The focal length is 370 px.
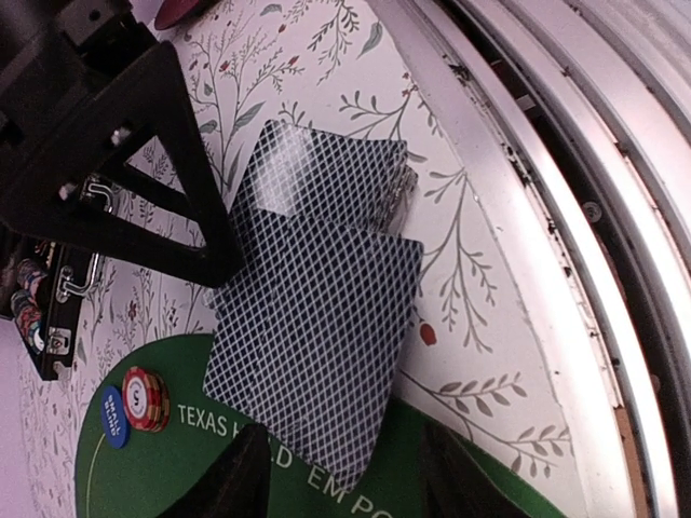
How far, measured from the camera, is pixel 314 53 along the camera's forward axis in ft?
0.655

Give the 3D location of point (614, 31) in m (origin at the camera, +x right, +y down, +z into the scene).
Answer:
(0.120, -0.098, 0.111)

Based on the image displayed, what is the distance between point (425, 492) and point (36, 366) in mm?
396

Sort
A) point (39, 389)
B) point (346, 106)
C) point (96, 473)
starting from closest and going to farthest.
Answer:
point (346, 106) → point (96, 473) → point (39, 389)

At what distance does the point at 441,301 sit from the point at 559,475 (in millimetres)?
78

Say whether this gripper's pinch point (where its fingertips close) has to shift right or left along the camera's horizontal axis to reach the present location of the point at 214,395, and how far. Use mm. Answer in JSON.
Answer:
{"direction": "left", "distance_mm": 56}

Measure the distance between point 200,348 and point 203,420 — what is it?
40 mm

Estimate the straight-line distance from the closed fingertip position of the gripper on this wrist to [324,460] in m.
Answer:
0.028

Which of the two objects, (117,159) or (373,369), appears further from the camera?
(117,159)

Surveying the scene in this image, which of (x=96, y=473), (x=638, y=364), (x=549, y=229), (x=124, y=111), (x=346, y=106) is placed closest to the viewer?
(x=124, y=111)

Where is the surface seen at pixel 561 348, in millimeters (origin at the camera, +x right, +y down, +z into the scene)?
(82, 35, 118)

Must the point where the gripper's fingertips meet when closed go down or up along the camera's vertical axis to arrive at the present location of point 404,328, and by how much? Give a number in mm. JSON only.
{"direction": "up", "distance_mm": 28}

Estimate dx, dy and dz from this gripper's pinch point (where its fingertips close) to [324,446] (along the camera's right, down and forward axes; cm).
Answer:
(-0.7, 1.4, 2.0)

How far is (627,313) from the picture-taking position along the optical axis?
0.109m

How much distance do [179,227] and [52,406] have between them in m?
0.319

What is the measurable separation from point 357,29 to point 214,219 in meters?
0.149

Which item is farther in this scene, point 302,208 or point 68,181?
point 302,208

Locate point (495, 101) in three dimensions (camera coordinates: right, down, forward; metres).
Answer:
(0.069, -0.069, 0.148)

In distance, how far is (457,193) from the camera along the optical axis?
137mm

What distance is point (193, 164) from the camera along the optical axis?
0.099 meters

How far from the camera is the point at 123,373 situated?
227 millimetres

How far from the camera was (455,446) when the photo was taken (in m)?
0.078

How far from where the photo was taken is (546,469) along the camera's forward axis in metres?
0.097

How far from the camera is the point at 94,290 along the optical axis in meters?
0.284

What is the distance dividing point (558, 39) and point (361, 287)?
0.139 meters

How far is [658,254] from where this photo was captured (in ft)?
0.307

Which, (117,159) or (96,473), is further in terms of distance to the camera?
(96,473)
